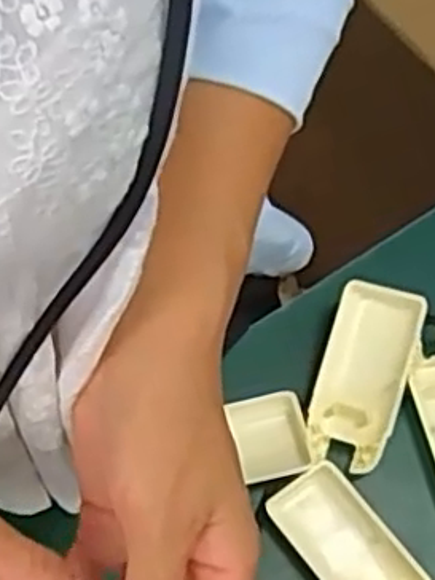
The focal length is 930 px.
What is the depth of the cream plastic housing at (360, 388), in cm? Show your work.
Edges: (404, 290), (350, 472)
Real size ≈ 10.7 cm
Apparent size = sqrt((404 - 350)^2 + (472 - 290)^2) = 190 px
Distance from the camera = focal length * real size / apparent size = 930 * 10.7 / 190 = 52.4 cm
